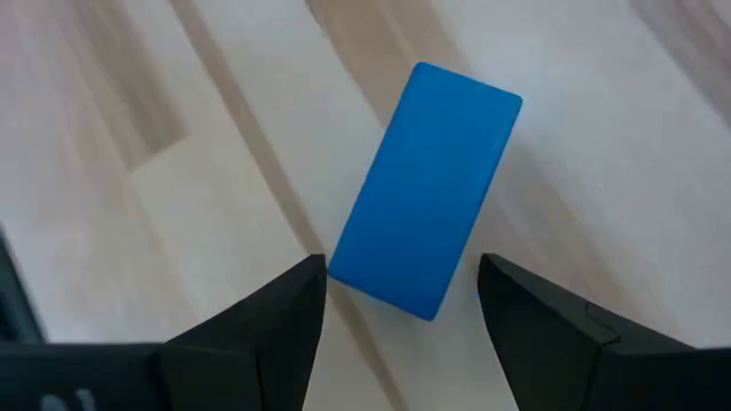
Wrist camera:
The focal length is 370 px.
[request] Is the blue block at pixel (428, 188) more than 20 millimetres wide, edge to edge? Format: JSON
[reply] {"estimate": true}
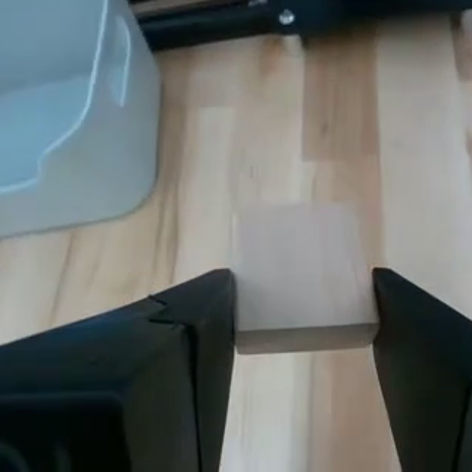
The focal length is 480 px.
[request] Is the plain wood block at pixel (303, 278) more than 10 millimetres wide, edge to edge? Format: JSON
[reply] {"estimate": true}
